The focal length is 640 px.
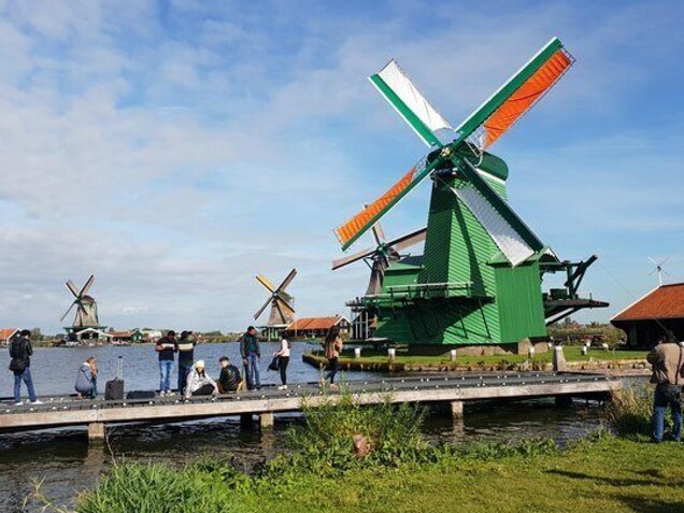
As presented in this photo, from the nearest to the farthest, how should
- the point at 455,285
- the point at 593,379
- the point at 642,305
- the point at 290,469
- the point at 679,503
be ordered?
1. the point at 679,503
2. the point at 290,469
3. the point at 593,379
4. the point at 455,285
5. the point at 642,305

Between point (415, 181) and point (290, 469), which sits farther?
point (415, 181)

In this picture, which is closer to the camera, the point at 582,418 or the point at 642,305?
the point at 582,418

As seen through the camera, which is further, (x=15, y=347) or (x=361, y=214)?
(x=361, y=214)

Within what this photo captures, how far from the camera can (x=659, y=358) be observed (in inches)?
447

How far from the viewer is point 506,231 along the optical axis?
123 ft

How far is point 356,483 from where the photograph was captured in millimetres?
9509

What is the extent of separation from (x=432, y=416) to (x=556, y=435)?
182 inches

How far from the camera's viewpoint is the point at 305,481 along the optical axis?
9590 mm

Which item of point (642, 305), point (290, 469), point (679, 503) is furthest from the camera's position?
point (642, 305)

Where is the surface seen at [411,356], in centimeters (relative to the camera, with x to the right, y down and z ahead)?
(474, 680, 4380)

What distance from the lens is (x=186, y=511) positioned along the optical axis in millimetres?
5930

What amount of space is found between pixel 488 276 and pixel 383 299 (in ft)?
24.6

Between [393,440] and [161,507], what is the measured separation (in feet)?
19.4

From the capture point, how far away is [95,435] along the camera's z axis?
648 inches

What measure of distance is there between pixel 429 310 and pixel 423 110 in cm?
1301

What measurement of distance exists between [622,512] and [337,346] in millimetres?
11502

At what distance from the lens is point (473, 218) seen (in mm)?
40467

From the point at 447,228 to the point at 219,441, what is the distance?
26941 mm

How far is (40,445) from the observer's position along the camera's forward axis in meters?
16.8

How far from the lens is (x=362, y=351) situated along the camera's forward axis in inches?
2253

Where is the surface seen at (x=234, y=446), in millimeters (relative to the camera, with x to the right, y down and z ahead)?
(-2637, 4698, 16007)

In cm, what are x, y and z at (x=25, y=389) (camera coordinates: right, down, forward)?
(-1562, 657, 3209)
